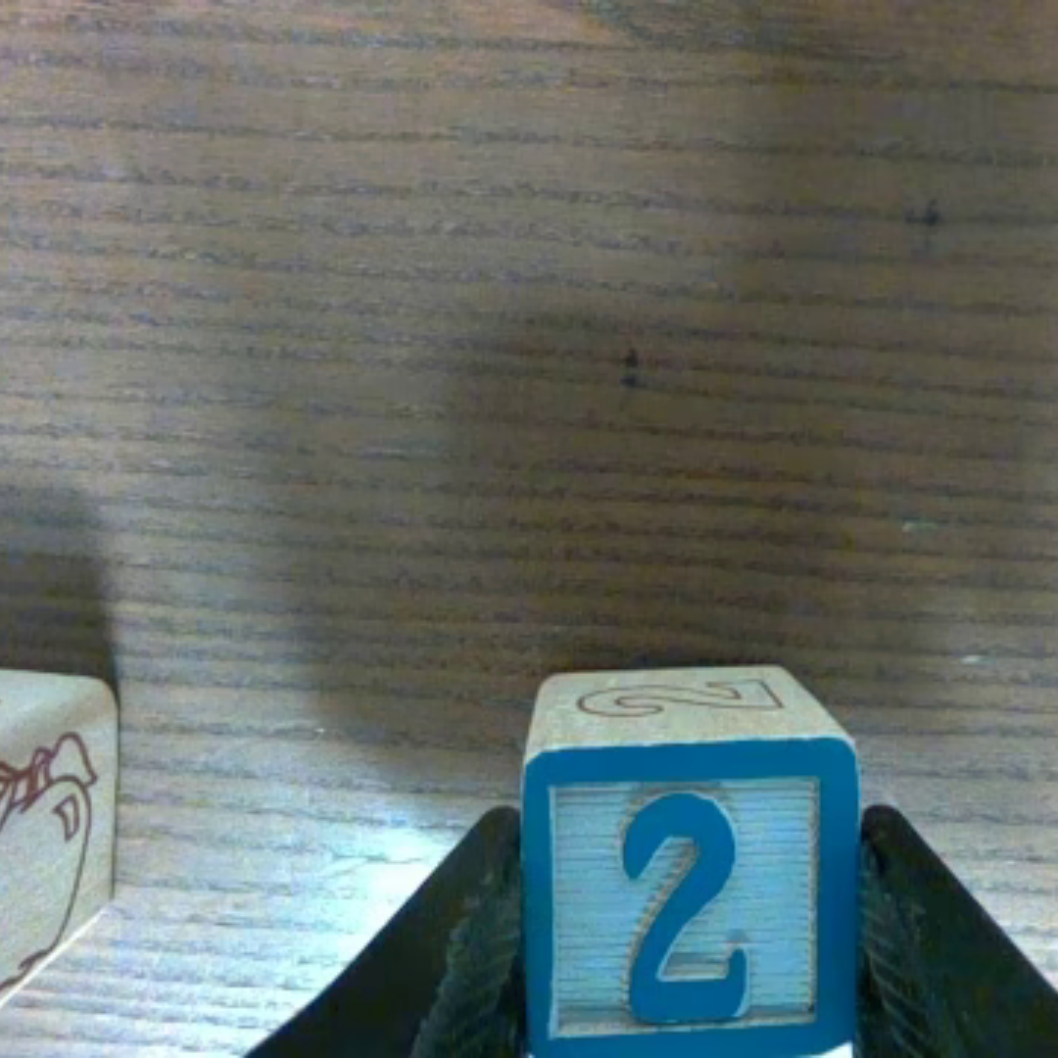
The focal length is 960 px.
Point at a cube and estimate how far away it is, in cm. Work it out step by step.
Position in the image: (689, 762)
Edges: (524, 862), (853, 862)
Size in the image = 853 - 524 = 329 px
True size ~ 2.7 cm
Distance from the camera = focal length * true size / size in the image = 960 * 2.7 / 329 = 7.9 cm
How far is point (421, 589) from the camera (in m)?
0.112
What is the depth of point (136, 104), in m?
0.105
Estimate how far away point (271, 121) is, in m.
0.105
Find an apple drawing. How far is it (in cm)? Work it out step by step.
Position in the image: (24, 833)
Edges: (6, 985), (30, 760)
Size in the image = sqrt((30 - 6)**2 + (985 - 760)**2) = 226 px
True size ~ 2.3 cm
Distance from the camera = focal length * true size / size in the image = 960 * 2.3 / 226 = 9.8 cm
